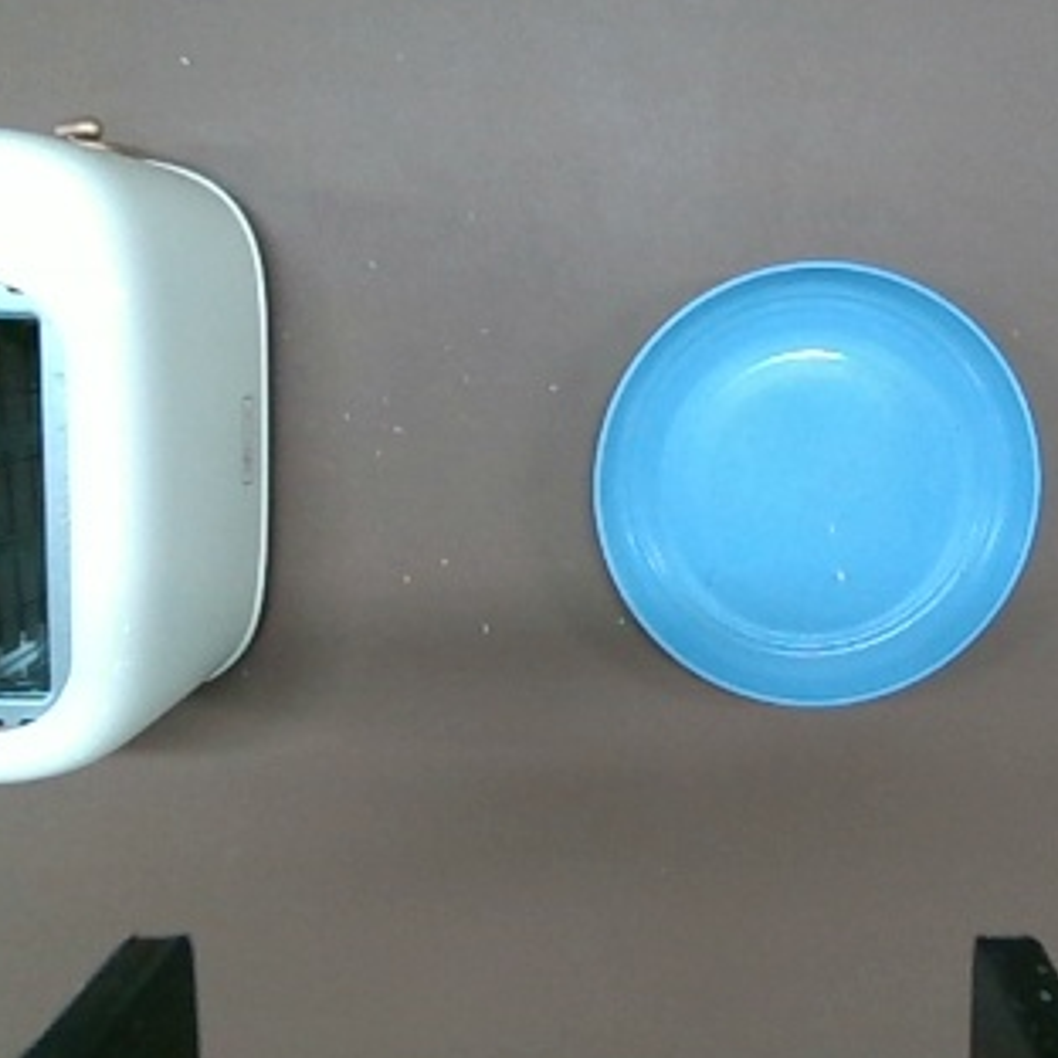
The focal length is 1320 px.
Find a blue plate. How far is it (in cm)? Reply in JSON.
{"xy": [815, 469], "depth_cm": 59.9}
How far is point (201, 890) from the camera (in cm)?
61.6
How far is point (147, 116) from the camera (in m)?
0.58
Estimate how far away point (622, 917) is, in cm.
62.5
